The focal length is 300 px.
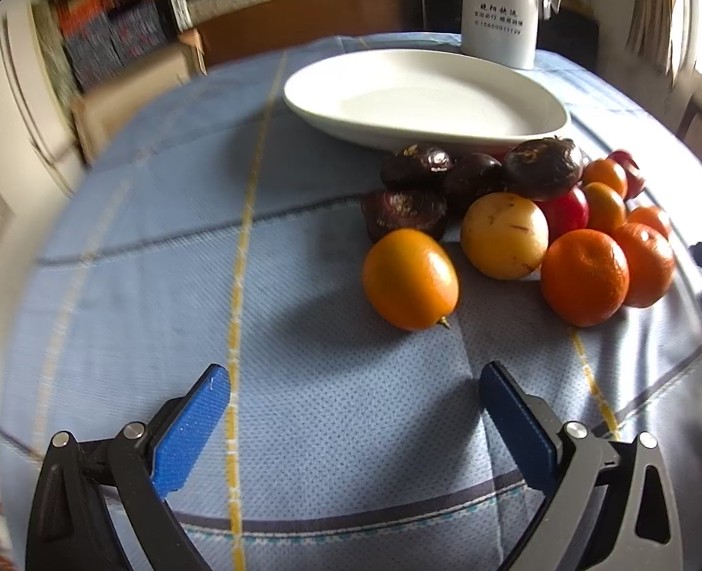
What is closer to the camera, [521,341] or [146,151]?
[521,341]

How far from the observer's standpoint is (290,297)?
0.457 feet

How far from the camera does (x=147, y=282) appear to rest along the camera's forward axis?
15.5 centimetres

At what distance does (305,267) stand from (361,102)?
198 mm

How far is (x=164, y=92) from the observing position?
0.444 metres

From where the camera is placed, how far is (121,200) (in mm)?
216

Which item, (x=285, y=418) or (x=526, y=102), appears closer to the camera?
(x=285, y=418)

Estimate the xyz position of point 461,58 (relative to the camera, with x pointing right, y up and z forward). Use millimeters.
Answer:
(133, 274, 272)

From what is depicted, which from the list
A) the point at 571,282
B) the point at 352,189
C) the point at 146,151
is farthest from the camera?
the point at 146,151

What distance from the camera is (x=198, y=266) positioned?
15.8 cm

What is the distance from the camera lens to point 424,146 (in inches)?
5.66

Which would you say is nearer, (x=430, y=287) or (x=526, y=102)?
(x=430, y=287)

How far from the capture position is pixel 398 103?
24.5 centimetres

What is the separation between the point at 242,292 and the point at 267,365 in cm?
4.2

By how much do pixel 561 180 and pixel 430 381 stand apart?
102 mm

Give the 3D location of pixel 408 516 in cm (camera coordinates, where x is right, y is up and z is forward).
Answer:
(2.0, -8.0, 8.1)

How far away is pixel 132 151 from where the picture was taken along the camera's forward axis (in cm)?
28.0

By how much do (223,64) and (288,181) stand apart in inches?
44.12

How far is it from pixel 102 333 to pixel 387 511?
7.05 inches

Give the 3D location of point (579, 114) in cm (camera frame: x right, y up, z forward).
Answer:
(28.6, 21.4, 25.1)

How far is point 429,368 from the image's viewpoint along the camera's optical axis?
11.4cm

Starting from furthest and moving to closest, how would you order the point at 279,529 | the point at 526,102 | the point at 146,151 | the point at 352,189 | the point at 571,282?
the point at 146,151 > the point at 526,102 > the point at 352,189 > the point at 571,282 > the point at 279,529

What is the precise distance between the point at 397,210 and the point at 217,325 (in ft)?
0.335
